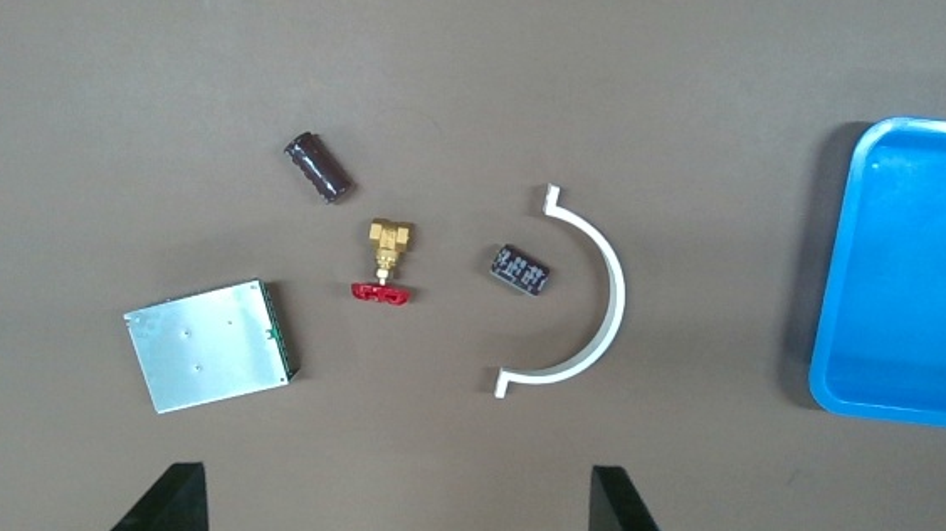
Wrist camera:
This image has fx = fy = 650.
1. Would the black electrolytic capacitor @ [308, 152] be in the half of this photo touching the neighbouring image if the neighbour went on the right?
(A) yes
(B) no
B
2. If the white curved plastic clip should be pushed away from the black electrolytic capacitor, do the fingers go on its left or right side in the camera image?
(A) right
(B) left
B
3. Suppose the image is rotated 180 degrees. Which of the white curved plastic clip or the black electrolytic capacitor would end up nearer the bottom edge?
(A) the white curved plastic clip
(B) the black electrolytic capacitor
B
